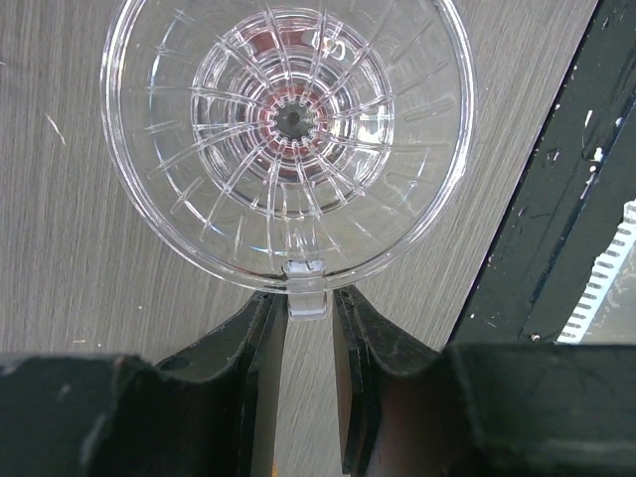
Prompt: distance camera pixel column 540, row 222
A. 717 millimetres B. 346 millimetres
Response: B

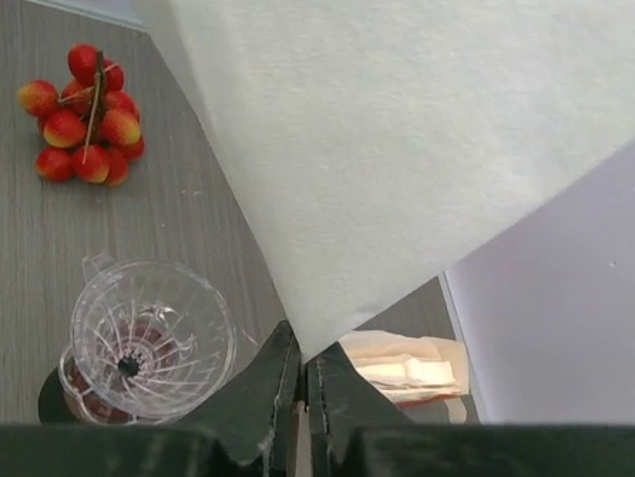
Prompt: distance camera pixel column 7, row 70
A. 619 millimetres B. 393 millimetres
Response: A

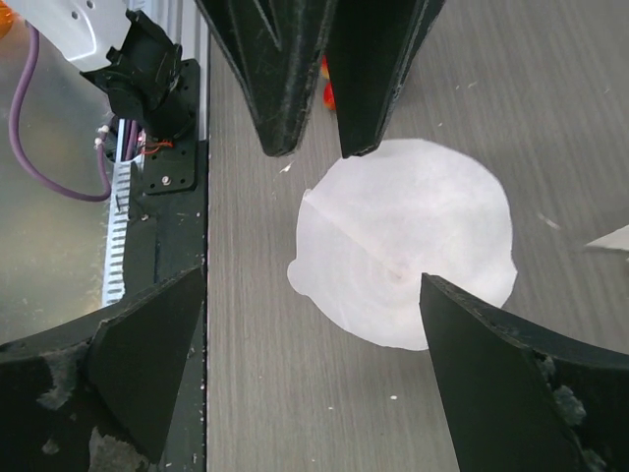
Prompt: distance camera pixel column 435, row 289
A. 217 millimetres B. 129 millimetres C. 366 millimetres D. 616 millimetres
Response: B

